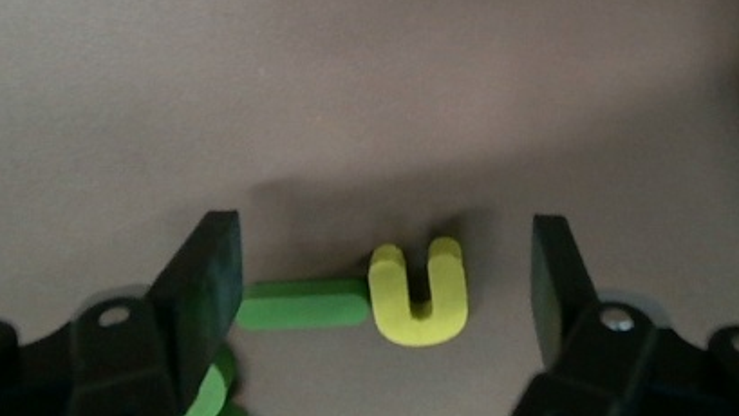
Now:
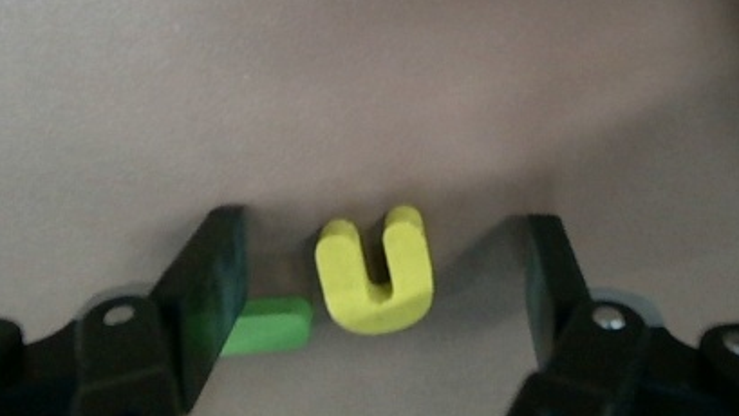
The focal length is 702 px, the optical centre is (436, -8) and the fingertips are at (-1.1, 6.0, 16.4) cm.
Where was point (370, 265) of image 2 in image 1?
[412, 285]
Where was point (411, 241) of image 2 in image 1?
[451, 270]
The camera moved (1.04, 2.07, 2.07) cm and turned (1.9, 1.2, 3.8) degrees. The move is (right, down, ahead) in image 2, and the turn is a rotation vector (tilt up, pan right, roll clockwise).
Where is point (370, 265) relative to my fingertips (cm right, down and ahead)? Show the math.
Same point in image 1: (412, 285)
Lens distortion: small
With the camera's turn undone = (412, 285) rotated by (-1.9, -1.2, -3.8) degrees = (417, 314)
Parallax in y = 314 - 265 = 49 px
Pixels from centre = 314 - (-8) = 322 px
Depth = (focal length * move down - pixels from centre * move ahead) / parallax = (702 * 2.07 - 322 * 2.07) / 49 = (1453.14 - 666.54) / 49 = 786.6 / 49 = 16.1 cm
Right of the camera = (x - centre x) * depth / focal length = (370 - 436) * 16.1 / 702 = -1.5 cm
Down from the camera = (y - centre y) * depth / focal length = (265 - (-8)) * 16.1 / 702 = 6.3 cm
From the fingertips = (right, down, depth) - fingertips = (-1.5, 6.3, 16.1) - (-1.1, 6.0, 16.4) = (-0.4, 0.3, -0.3) cm
Between the fingers? yes
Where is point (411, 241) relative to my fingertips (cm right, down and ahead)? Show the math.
Same point in image 1: (451, 270)
Lens distortion: small
With the camera's turn undone = (451, 270) rotated by (-1.9, -1.2, -3.8) degrees = (456, 296)
Parallax in y = 296 - 241 = 55 px
Pixels from centre = 296 - (-8) = 304 px
Depth = (focal length * move down - pixels from centre * move ahead) / parallax = (702 * 2.07 - 304 * 2.07) / 55 = (1453.14 - 629.28) / 55 = 823.86 / 55 = 15.0 cm
Right of the camera = (x - centre x) * depth / focal length = (411 - 436) * 15.0 / 702 = -0.5 cm
Down from the camera = (y - centre y) * depth / focal length = (241 - (-8)) * 15.0 / 702 = 5.3 cm
From the fingertips = (right, down, depth) - fingertips = (-0.5, 5.3, 15.0) - (-1.1, 6.0, 16.4) = (0.6, -0.7, -1.4) cm
Between the fingers? yes
